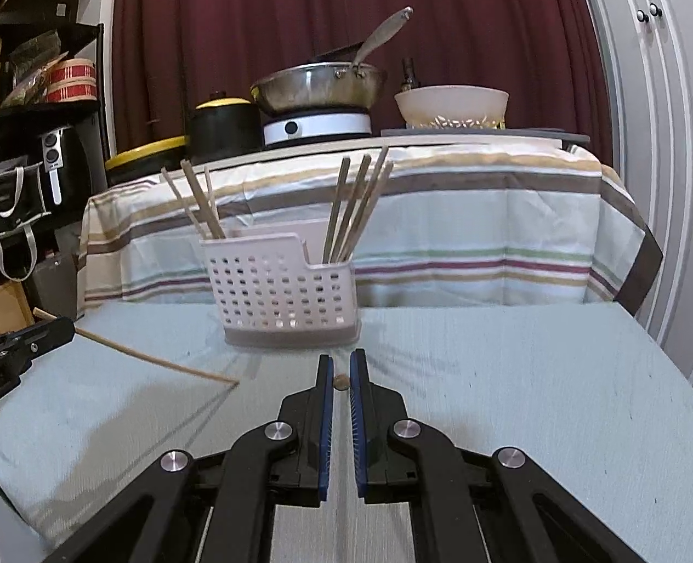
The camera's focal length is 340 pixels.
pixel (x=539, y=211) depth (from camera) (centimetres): 46.3
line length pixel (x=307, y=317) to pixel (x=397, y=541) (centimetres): 27.7
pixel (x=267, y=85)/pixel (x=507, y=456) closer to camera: pixel (x=507, y=456)
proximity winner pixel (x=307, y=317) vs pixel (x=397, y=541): pixel (x=397, y=541)
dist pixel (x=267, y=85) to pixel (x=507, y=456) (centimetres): 74.5
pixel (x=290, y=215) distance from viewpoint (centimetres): 57.4
